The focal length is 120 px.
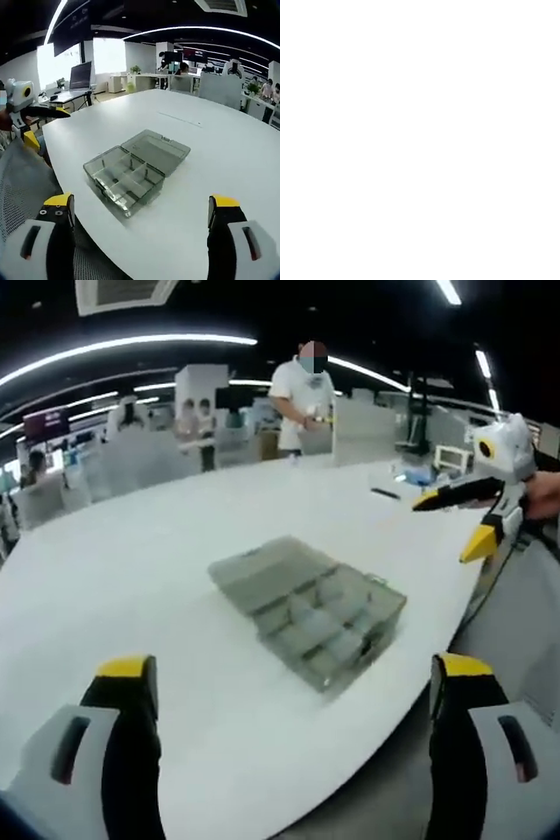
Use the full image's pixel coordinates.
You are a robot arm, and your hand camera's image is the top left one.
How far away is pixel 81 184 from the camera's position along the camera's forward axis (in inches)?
10.93

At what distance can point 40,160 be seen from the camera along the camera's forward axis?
285 millimetres

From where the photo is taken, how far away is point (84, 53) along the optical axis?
0.781 meters

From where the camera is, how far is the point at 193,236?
0.161 meters

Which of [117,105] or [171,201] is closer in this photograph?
[171,201]

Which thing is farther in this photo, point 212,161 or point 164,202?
point 212,161

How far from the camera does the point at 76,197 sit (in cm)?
24.3

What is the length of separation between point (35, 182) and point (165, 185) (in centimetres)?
32.1

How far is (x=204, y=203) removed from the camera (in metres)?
0.221

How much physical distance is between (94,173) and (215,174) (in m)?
0.334

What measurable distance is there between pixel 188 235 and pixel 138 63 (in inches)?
249.37

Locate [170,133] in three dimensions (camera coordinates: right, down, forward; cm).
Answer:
(12.0, -2.7, 48.0)

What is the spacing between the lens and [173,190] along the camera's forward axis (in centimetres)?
26.1

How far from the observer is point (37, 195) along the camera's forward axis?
0.588ft

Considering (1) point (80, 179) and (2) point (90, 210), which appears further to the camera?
(1) point (80, 179)

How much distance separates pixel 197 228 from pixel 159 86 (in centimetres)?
442.0

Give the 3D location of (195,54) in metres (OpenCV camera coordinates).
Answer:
(1.365, -2.079, 2.224)
